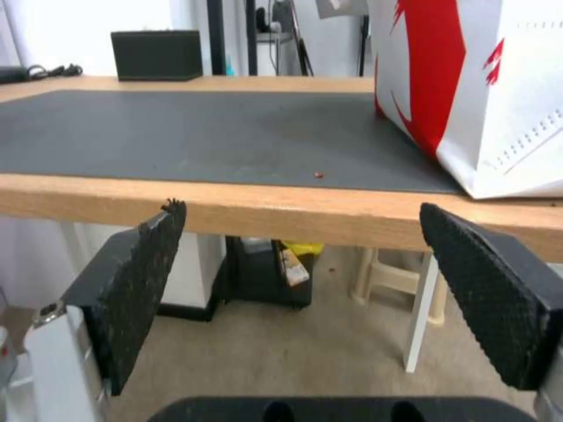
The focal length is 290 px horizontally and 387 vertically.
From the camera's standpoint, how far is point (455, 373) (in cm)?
102.0

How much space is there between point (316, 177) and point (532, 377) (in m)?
0.223

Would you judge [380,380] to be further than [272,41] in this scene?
No

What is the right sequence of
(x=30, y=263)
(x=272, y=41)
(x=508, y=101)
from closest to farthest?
1. (x=508, y=101)
2. (x=30, y=263)
3. (x=272, y=41)

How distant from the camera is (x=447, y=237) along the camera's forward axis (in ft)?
0.358

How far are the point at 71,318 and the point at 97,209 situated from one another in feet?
0.816

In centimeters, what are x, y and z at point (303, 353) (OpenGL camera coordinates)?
(7.6, -41.4, -109.2)

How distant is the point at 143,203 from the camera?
270 mm

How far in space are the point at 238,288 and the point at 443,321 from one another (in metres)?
0.876

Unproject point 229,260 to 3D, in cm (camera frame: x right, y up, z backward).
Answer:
(-25.1, -18.0, -133.0)

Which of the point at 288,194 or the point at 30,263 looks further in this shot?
the point at 30,263

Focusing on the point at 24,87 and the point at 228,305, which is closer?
the point at 24,87

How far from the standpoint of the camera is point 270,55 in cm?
190.6

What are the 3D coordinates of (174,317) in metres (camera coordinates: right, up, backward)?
(-0.471, -0.352, -1.230)

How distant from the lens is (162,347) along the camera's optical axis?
1128mm

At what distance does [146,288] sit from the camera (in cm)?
9.7

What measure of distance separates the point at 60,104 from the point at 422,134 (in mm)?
667

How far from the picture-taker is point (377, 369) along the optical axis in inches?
40.79

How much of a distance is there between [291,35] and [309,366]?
216.0 centimetres

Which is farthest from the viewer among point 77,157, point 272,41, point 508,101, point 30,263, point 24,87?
point 272,41

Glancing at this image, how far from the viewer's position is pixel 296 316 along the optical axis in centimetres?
122.9

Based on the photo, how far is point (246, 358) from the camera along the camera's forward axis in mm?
1082

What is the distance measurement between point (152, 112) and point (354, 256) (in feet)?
4.069
